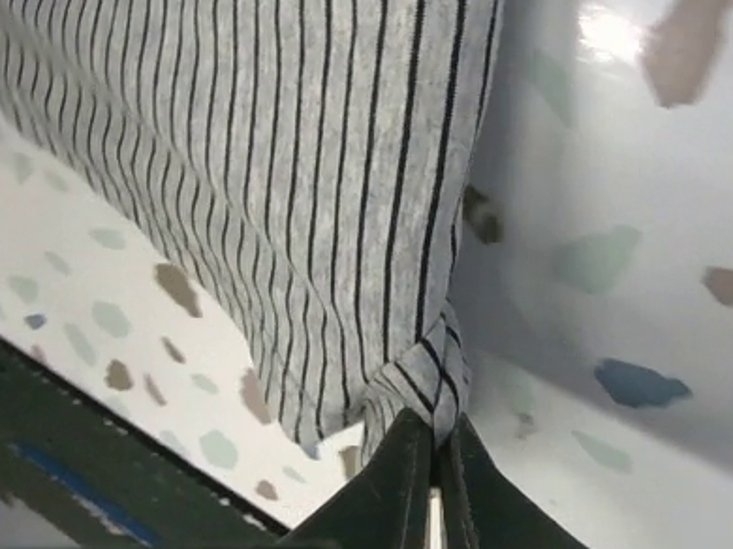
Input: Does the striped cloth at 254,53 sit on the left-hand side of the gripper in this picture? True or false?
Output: true
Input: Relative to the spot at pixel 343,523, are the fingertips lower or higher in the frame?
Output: higher
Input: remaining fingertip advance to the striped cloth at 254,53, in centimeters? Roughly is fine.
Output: 6 cm
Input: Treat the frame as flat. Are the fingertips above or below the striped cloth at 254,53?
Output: below
